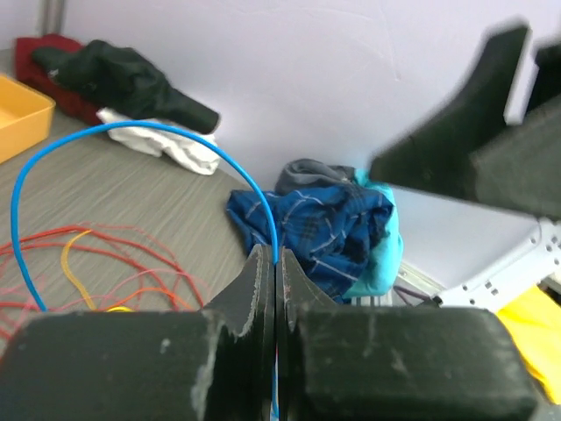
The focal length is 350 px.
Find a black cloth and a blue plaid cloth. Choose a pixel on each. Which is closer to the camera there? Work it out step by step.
Black cloth: at (111, 76), depth ≈ 48.4 cm
Blue plaid cloth: at (331, 225), depth ≈ 54.3 cm
Compare the depths: 48.4 < 54.3
Closer to the camera: black cloth
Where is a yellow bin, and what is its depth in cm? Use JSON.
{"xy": [24, 105], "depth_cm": 48.4}
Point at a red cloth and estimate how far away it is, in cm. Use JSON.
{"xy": [30, 74], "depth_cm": 54.6}
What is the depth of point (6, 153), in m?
0.433
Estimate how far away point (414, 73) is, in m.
0.563
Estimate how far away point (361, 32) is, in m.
0.549
